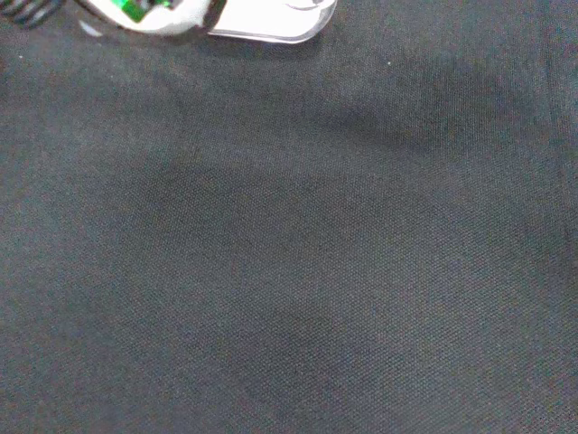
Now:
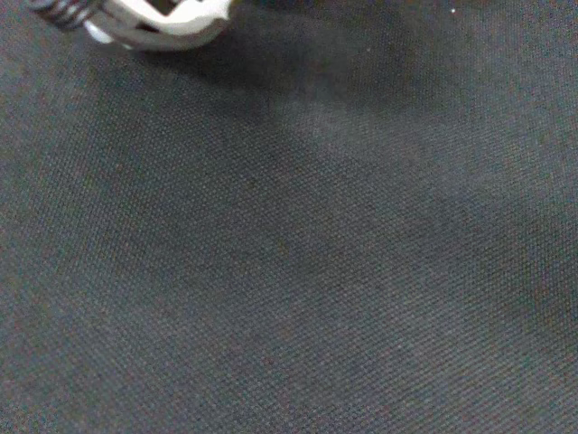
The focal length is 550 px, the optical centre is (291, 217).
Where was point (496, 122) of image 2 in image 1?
[415, 142]
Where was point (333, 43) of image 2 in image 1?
[303, 95]
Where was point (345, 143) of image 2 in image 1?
[310, 165]
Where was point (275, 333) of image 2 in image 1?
[264, 287]
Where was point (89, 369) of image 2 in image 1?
[155, 312]
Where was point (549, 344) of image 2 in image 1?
[440, 287]
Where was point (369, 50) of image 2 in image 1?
[328, 98]
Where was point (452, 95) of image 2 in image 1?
[385, 125]
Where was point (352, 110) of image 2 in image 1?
[315, 142]
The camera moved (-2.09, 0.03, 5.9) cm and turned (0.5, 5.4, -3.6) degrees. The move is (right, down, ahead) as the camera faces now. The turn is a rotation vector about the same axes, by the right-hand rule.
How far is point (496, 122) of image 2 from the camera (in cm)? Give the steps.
Same point in image 1: (415, 142)
Lens distortion: small
Corrected for the turn = (415, 142) rotated by (-0.5, -5.4, 3.6) degrees = (366, 154)
Disparity in x = 366 − 496 = -130 px
Pixels from centre = 366 − 291 = 75 px
Depth = (focal length × move right − pixels from centre × move ahead) / disparity = (550 × (-2.09) − 75 × 5.9) / (-130) = (-1149.5 − 442.5) / (-130) = -1592 / (-130) = 12.2 cm
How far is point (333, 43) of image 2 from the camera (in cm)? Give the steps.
Same point in image 1: (303, 95)
Lens distortion: small
Corrected for the turn = (303, 95) rotated by (-0.5, -5.4, 3.6) degrees = (259, 99)
Disparity in x = 259 − 333 = -74 px
Pixels from centre = 259 − 291 = -32 px
Depth = (focal length × move right − pixels from centre × move ahead) / disparity = (550 × (-2.09) − (-32) × 5.9) / (-74) = (-1149.5 − (-188.8)) / (-74) = -960.7 / (-74) = 13.0 cm
